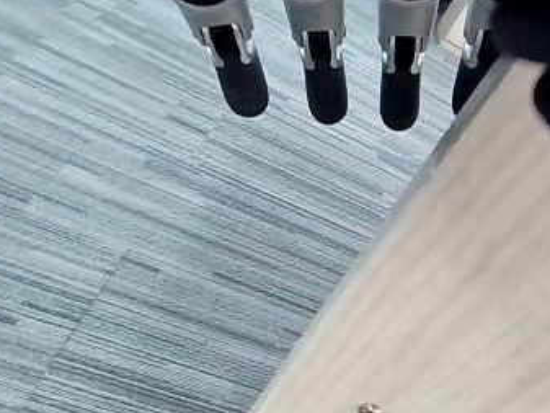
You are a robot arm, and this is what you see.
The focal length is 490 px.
Quick one: depth of point x=239, y=260?

106.6 cm.

depth from camera for point x=123, y=359

84.4 cm.

Work out how far point x=186, y=394 is from the camera's viewpoint.

83.3 cm.

